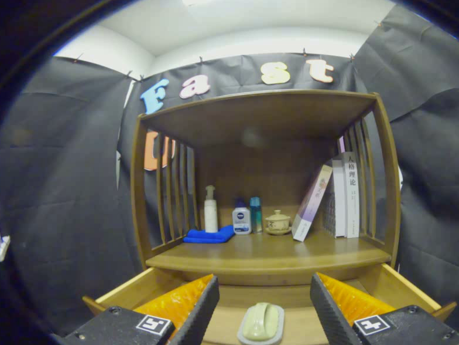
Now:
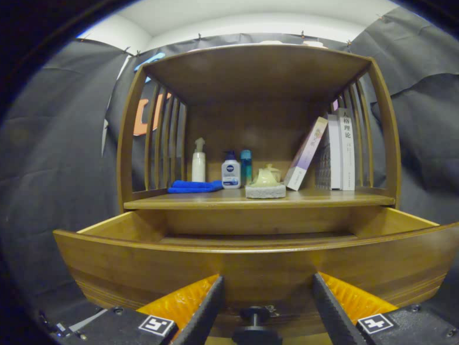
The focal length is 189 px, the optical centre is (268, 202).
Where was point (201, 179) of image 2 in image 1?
[213, 226]
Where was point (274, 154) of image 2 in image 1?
[283, 195]
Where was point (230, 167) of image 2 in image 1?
[240, 214]
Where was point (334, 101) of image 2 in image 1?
[340, 138]
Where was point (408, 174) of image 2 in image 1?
[418, 200]
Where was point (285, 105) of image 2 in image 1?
[292, 145]
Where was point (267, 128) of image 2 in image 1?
[275, 172]
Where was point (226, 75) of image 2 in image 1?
[227, 123]
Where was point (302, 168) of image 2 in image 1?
[307, 220]
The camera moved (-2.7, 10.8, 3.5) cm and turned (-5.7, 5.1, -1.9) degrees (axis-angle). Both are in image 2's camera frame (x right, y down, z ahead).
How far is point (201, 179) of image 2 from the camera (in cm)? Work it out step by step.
Match in image 1: (213, 226)
Lens distortion: too large to triangulate
Estimated depth ≈ 58.9 cm
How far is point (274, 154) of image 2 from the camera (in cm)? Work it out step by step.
Match in image 1: (283, 195)
Lens distortion: too large to triangulate
Estimated depth ≈ 63.9 cm
